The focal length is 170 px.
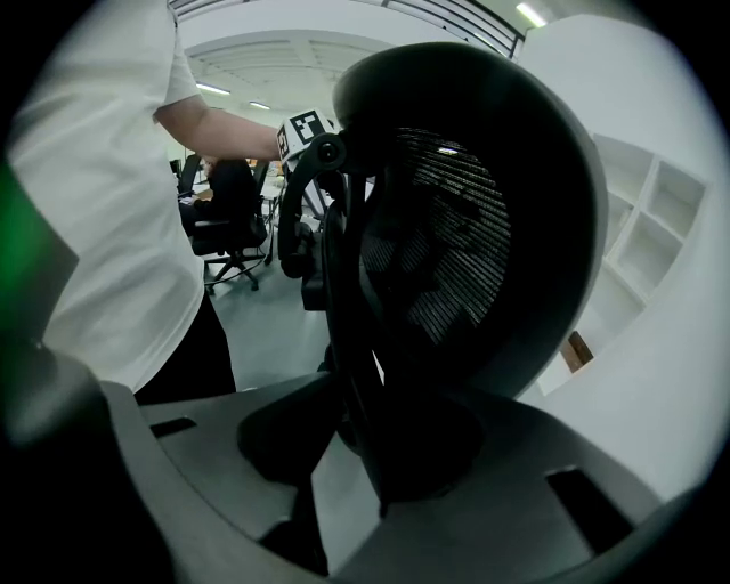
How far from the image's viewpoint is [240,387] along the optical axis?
76.6 cm

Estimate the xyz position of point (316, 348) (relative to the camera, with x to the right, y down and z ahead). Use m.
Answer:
(-0.322, 0.420, 1.095)

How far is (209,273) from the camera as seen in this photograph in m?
1.273

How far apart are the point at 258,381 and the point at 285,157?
3.551 ft

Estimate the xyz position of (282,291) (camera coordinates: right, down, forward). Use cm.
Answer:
(-70.5, 4.6, 139.4)

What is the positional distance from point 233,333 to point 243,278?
1.926ft

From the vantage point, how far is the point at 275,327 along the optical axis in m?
1.119

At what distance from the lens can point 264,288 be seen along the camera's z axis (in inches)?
53.68

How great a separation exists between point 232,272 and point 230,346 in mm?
801

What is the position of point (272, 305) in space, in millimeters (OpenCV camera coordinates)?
(-726, 150, 1253)

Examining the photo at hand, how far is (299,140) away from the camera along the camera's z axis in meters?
0.223

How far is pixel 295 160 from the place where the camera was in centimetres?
25.2

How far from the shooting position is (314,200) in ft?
0.933

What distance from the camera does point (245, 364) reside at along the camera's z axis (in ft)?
2.858

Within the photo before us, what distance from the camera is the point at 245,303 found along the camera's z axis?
3.898 feet

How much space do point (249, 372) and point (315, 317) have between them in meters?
0.598

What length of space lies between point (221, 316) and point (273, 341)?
459 millimetres
